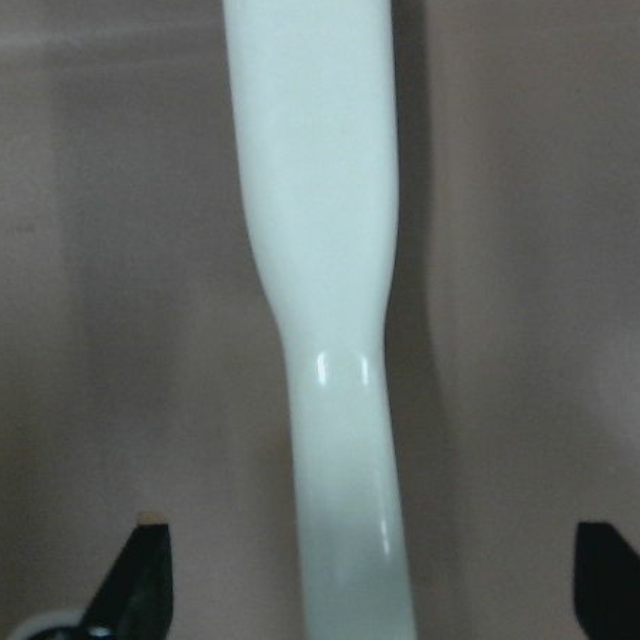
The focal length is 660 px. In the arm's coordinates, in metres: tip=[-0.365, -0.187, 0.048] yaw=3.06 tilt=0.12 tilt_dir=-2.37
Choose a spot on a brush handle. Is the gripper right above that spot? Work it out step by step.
Brush handle: pixel (310, 40)
Where the gripper would land: (378, 537)
Gap right in the picture ~ -0.015 m
Gap up in the picture ~ 0.117 m
Picture right, in the arm's axes = (cos(yaw), sin(yaw)) = (cos(3.06), sin(3.06)) = (-0.997, 0.082)
Picture up, in the arm's axes = (-sin(yaw), cos(yaw)) = (-0.082, -0.997)
Move = gap right * picture right + gap up * picture up = -0.015 * (-0.997, 0.082) + 0.117 * (-0.082, -0.997) = (0.005, -0.118) m
New position = tip + move = (-0.365, -0.187) + (0.005, -0.118) = (-0.360, -0.305) m
Length of the move = sqrt(0.005**2 + (-0.118)**2) = 0.118 m
Lined up (within 0.02 m)? 0.118 >= 0.02, so no
